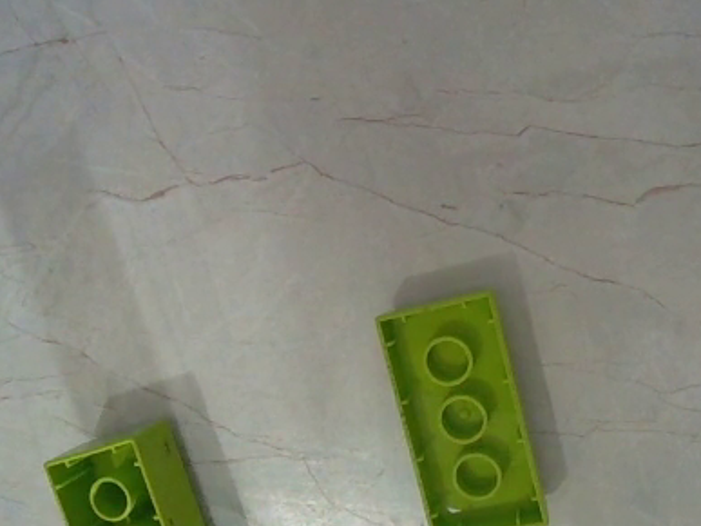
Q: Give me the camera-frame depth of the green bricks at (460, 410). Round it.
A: approx. 7 inches
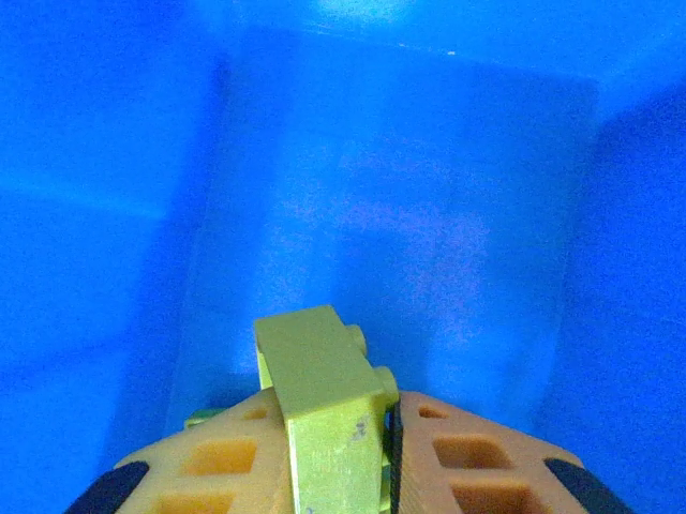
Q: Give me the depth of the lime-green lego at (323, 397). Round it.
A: approx. 3 inches
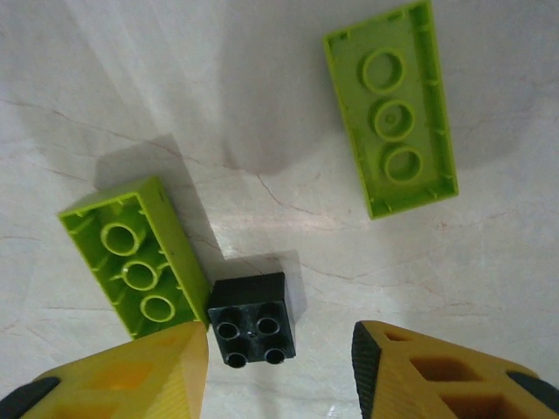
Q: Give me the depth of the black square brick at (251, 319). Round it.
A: approx. 5 inches
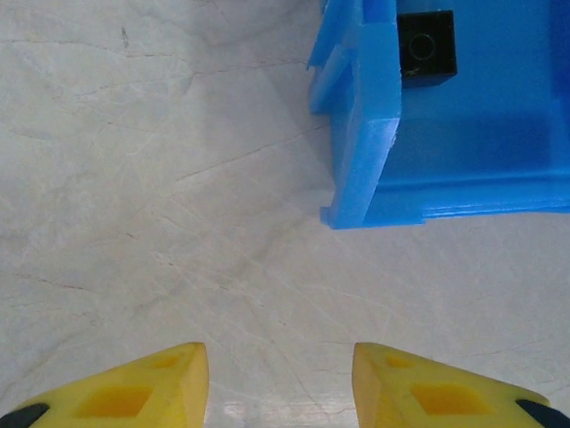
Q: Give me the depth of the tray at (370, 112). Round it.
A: approx. 4 inches
